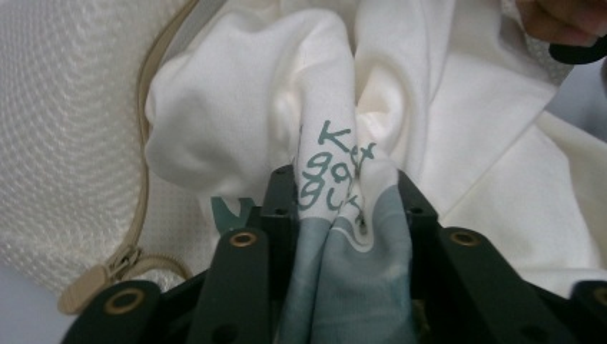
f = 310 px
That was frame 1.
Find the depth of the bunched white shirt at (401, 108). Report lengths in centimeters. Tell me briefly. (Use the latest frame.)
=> 11.0 cm or so.
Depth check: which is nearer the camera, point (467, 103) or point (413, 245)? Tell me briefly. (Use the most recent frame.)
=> Pretty sure it's point (413, 245).
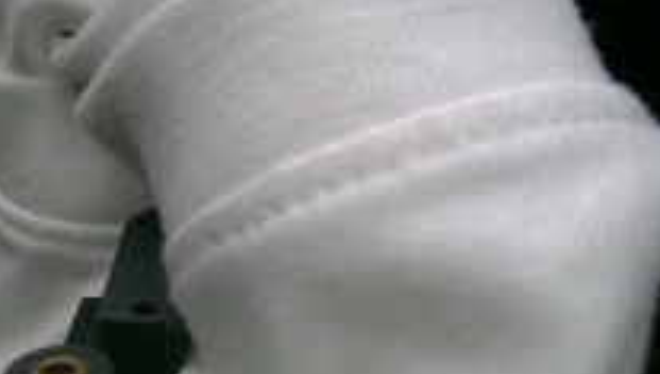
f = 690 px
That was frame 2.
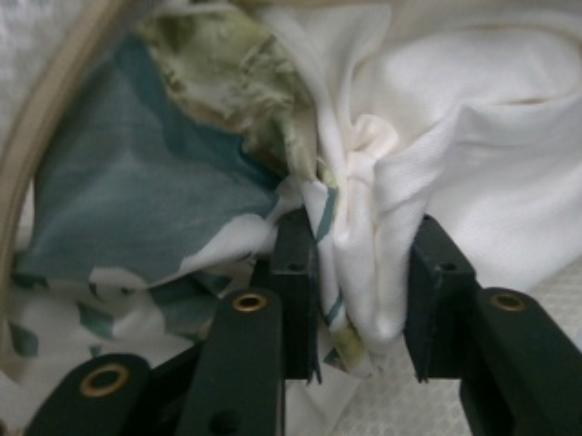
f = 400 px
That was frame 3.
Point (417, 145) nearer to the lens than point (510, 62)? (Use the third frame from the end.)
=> Yes.
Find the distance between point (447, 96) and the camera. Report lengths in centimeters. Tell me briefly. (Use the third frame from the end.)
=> Its depth is about 14.4 cm.
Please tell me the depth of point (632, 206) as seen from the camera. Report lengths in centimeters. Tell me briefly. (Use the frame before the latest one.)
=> The depth is 6.6 cm.
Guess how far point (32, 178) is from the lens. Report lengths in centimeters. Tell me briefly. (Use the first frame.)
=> 14.9 cm, roughly.
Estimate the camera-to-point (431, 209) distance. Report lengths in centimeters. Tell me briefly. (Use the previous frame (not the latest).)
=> I'd say 6.5 cm.
